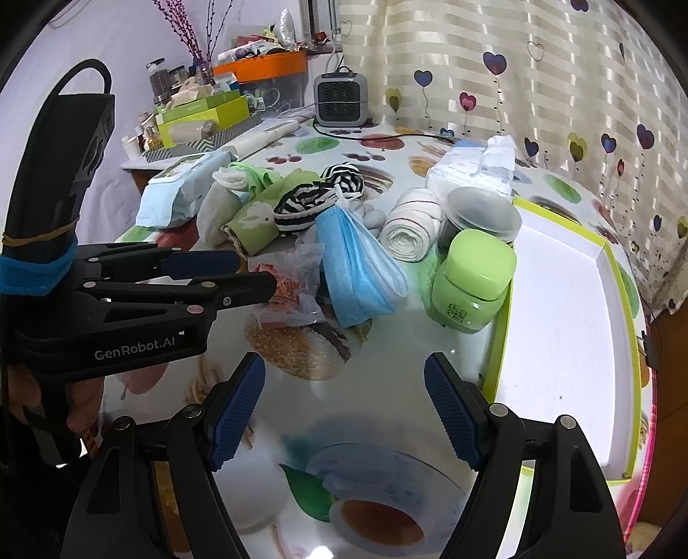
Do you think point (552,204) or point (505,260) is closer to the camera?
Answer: point (505,260)
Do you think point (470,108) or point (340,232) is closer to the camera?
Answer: point (340,232)
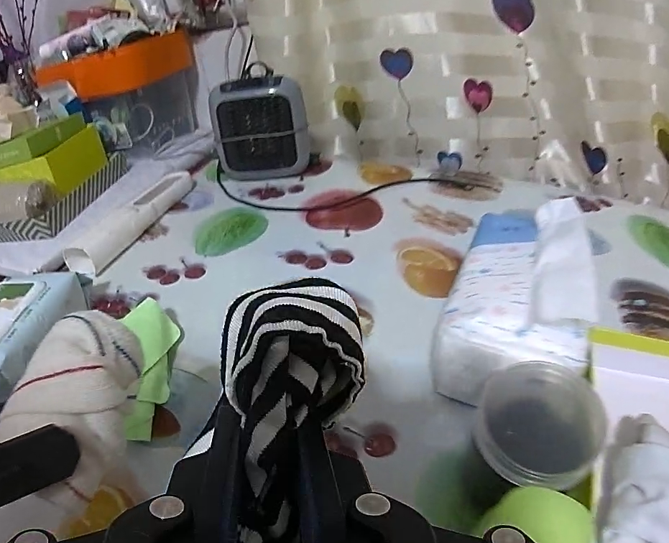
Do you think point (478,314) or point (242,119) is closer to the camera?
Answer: point (478,314)
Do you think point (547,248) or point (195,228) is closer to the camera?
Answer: point (547,248)
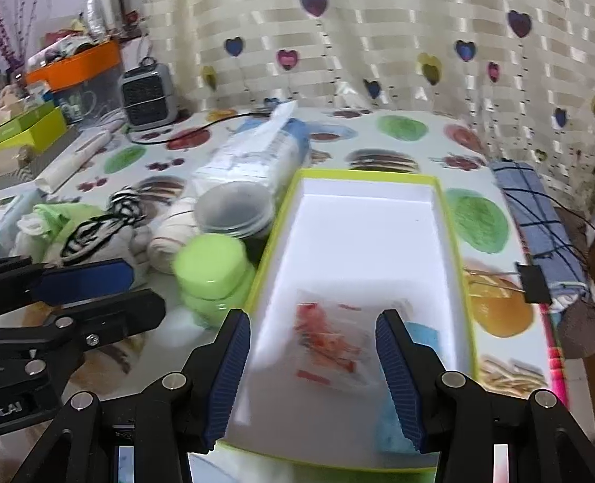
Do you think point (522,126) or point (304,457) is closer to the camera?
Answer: point (304,457)
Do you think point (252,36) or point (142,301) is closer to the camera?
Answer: point (142,301)
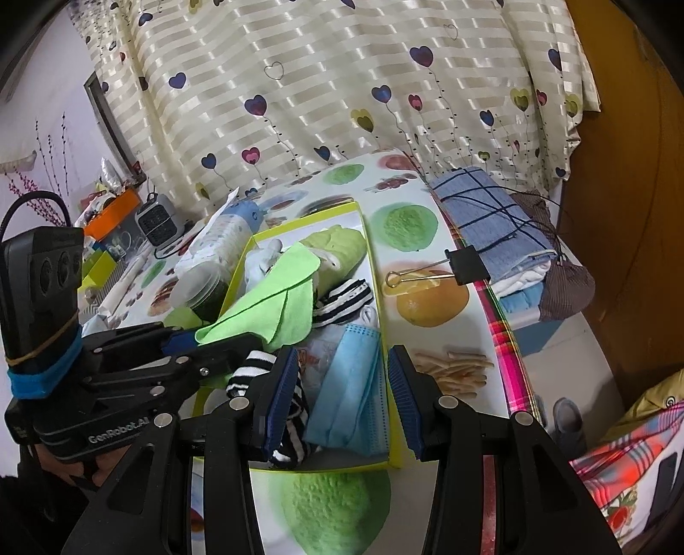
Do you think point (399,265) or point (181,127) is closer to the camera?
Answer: point (399,265)
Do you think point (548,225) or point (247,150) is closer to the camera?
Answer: point (548,225)
